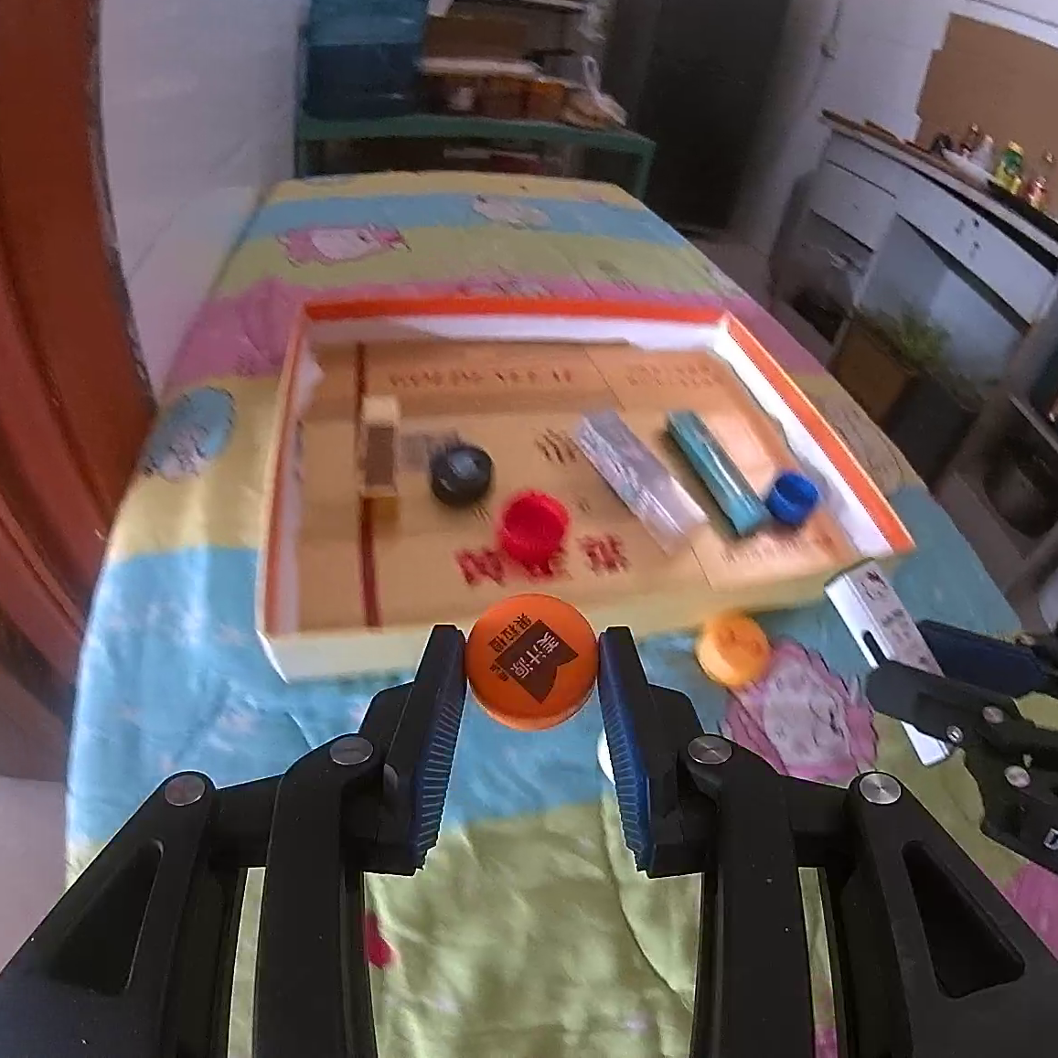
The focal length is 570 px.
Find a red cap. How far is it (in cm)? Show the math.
Position in the image: (533, 523)
Endpoints: (502, 513), (561, 542)
Apparent size = sqrt((561 - 502)^2 + (542 - 513)^2) = 66 px
Physical size ≈ 2.9 cm
Depth = focal length * physical size / apparent size = 570 * 2.9 / 66 = 25.0 cm
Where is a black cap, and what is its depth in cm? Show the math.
Position in the image: (462, 474)
Endpoints: (460, 443), (460, 507)
Apparent size = 507 - 443 = 64 px
Physical size ≈ 3.1 cm
Depth = focal length * physical size / apparent size = 570 * 3.1 / 64 = 27.6 cm
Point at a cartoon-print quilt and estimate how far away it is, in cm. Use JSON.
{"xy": [528, 940], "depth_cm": 13.8}
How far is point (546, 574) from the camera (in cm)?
24.1
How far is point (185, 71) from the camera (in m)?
0.257
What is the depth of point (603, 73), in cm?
191.8
